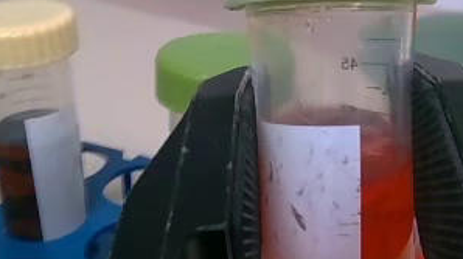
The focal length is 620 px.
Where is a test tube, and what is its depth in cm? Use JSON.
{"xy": [19, 44], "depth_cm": 17.9}
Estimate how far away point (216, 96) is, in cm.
8.9
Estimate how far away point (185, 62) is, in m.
0.161
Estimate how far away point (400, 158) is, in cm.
9.2
